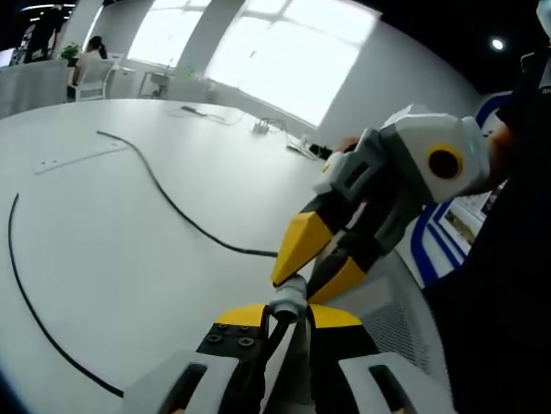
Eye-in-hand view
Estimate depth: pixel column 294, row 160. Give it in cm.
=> The camera is 113.8 centimeters from pixel column 294, row 160.
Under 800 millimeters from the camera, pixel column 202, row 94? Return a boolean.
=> False
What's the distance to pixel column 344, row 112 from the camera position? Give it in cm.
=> It's about 210.2 centimeters away.
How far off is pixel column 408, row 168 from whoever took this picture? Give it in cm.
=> 13.7 centimeters from the camera.
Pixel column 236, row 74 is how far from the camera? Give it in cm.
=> Maybe 247.2 centimeters.
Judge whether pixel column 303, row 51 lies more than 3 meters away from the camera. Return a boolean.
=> False
